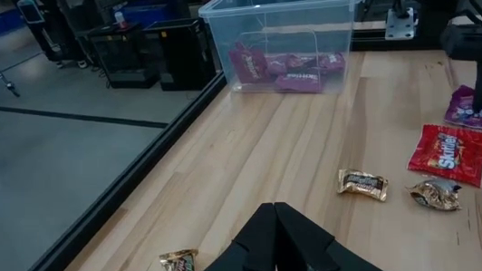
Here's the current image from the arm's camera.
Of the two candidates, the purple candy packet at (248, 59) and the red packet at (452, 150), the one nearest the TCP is the red packet.
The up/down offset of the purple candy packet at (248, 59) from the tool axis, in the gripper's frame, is 0.06 meters up.
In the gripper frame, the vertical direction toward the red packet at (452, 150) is down.
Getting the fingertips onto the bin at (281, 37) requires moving 0.05 meters right, 0.09 meters up and 0.40 meters forward.
